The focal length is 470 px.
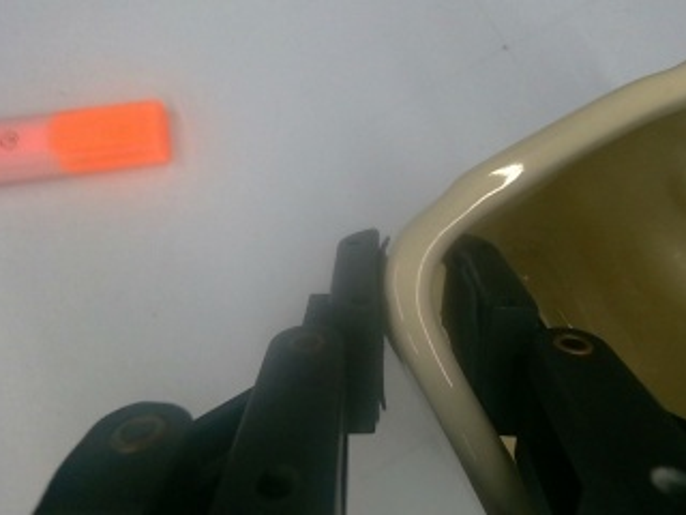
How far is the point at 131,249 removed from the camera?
7.50 inches

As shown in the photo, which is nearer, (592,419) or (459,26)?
(592,419)

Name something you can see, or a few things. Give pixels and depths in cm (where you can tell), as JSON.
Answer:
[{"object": "highlighter", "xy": [41, 146], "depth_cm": 18.5}, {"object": "cup wall", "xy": [427, 312]}]

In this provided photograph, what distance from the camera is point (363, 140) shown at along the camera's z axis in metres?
0.189

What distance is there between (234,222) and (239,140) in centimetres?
3.4

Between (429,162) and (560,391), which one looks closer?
(560,391)

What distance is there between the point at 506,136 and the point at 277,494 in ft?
0.557

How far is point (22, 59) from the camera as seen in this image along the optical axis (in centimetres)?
20.7

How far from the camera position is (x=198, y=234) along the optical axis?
0.621 ft

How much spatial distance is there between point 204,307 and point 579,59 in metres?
0.184

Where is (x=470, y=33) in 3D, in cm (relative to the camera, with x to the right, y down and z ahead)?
(5.4, -9.5, 19.2)

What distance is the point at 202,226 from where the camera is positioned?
0.190 m

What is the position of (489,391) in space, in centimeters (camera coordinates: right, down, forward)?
(2.5, 2.3, 7.7)

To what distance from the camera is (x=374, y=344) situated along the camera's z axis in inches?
3.06

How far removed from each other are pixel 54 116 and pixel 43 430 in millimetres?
120

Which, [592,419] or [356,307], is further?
[356,307]

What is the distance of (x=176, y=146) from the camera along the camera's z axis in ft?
0.640

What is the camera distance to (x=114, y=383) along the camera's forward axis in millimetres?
184
